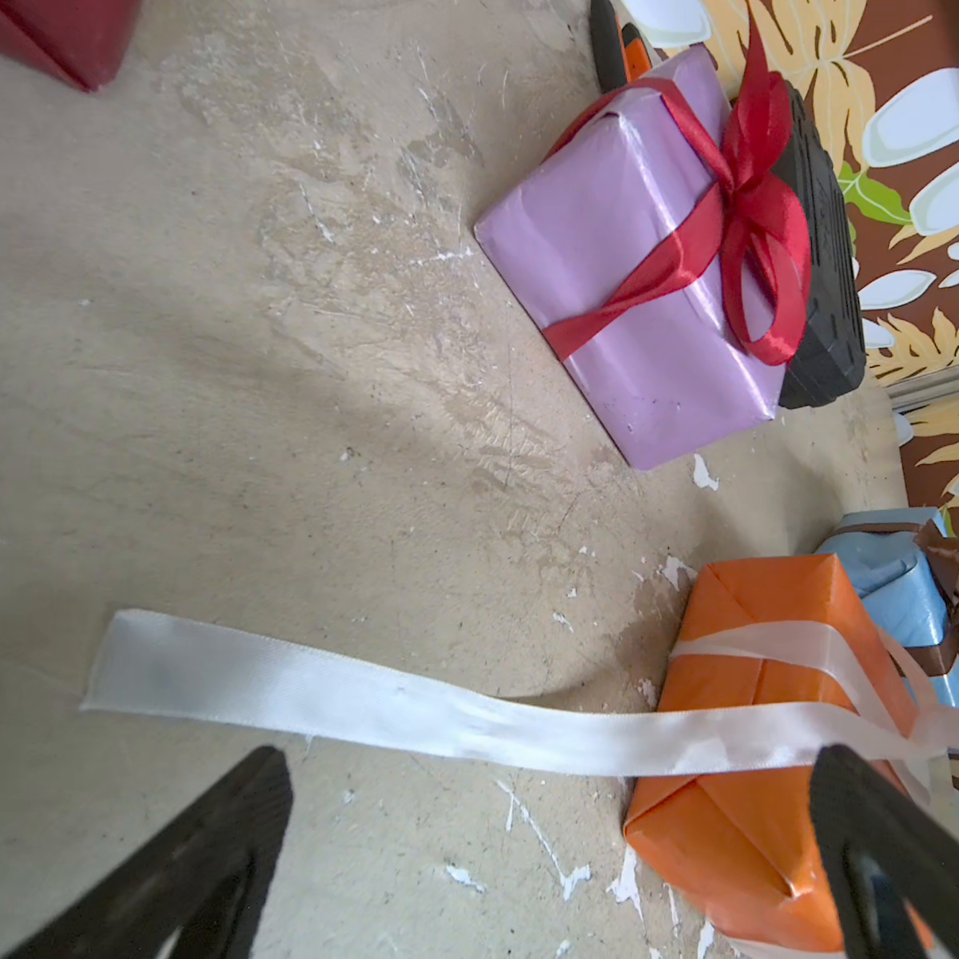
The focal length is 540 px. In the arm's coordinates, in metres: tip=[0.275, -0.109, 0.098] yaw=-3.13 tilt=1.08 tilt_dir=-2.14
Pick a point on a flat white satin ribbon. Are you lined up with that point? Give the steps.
Flat white satin ribbon: at (376, 706)
Going straight down, the gripper lands at: (337, 748)
Gap right in the image ≈ 0.010 m
Gap up in the image ≈ 0.010 m
Image right, in the arm's axes = (cos(yaw), sin(yaw)) = (cos(-3.13), sin(-3.13)) = (-1.000, -0.012)
Image up, in the arm's axes = (-sin(yaw), cos(yaw)) = (0.012, -1.000)
Move = gap right × image right + gap up × image up = 0.010 × (-1.000, -0.012) + 0.010 × (0.012, -1.000) = (-0.010, -0.010) m
Goal = tip + move = (0.275, -0.109) + (-0.010, -0.010) = (0.265, -0.119) m
Distance to move = √((-0.010)² + (-0.010)²) = 0.014 m
Lined up (within 0.02 m)? 0.014 < 0.02, so yes
